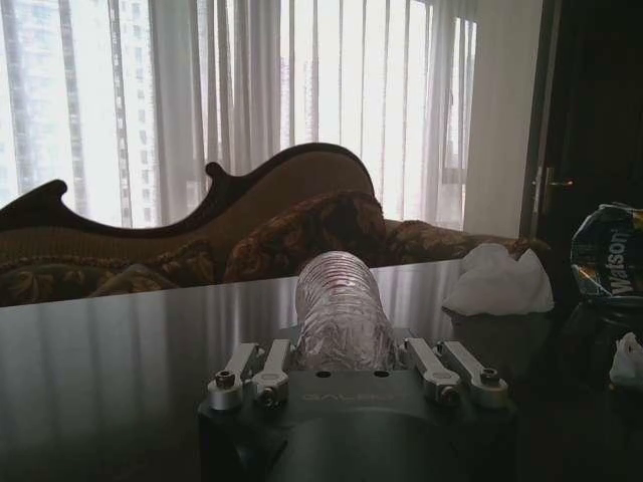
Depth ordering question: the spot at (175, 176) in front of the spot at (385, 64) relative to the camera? Yes
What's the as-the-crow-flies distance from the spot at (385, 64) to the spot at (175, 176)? 5.1ft
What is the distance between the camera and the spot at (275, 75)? 7.5ft
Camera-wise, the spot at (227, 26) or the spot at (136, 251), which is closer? The spot at (136, 251)
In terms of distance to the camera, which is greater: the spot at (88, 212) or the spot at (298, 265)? The spot at (88, 212)
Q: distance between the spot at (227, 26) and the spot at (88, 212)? 4.0ft
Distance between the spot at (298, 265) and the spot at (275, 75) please 4.4ft
